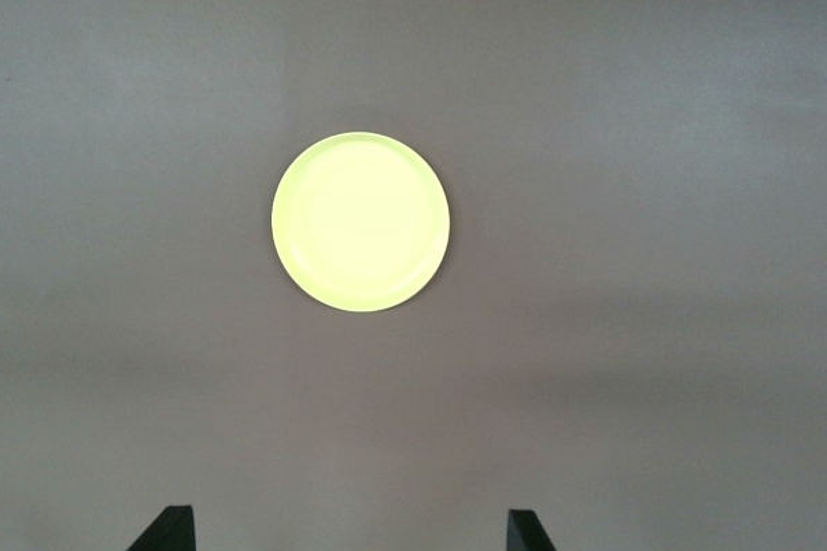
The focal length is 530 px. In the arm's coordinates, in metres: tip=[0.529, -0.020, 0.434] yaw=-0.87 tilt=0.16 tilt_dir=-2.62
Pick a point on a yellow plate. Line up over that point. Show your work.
Yellow plate: at (358, 204)
Spot straight below the gripper: (388, 277)
Gap right in the picture ≈ -0.032 m
Gap up in the picture ≈ 0.078 m
Picture right, in the arm's axes = (cos(yaw), sin(yaw)) = (cos(-0.87), sin(-0.87)) = (0.645, -0.764)
Picture up, in the arm's axes = (-sin(yaw), cos(yaw)) = (0.764, 0.645)
Move = gap right × picture right + gap up × picture up = -0.032 × (0.645, -0.764) + 0.078 × (0.764, 0.645) = (0.039, 0.075) m
Goal = tip + move = (0.529, -0.020) + (0.039, 0.075) = (0.568, 0.055) m
Length of the move = √(0.039² + 0.075²) = 0.085 m
Lined up to begin with (within 0.02 m)? 0.085 ≥ 0.02, so no
